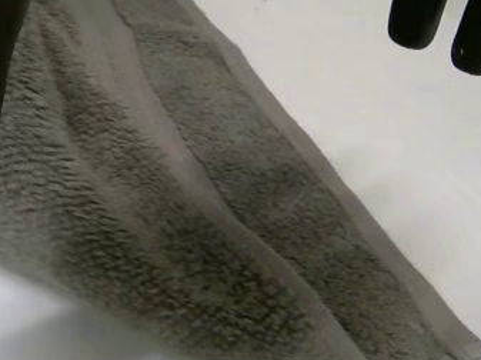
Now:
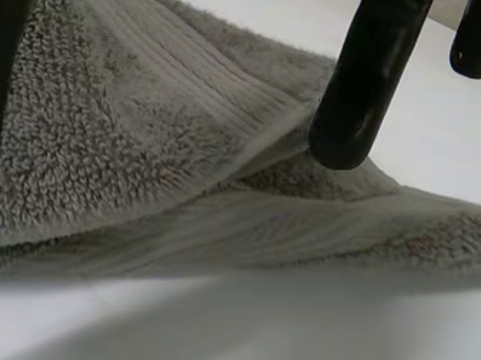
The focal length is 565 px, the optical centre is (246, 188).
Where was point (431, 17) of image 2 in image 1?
out of view
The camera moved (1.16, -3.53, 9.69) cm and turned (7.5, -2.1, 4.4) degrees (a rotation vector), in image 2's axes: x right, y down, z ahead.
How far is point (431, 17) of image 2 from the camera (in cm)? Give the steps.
Same point in image 1: out of view, so can't triangulate
Depth by eye ≈ 64.2 cm
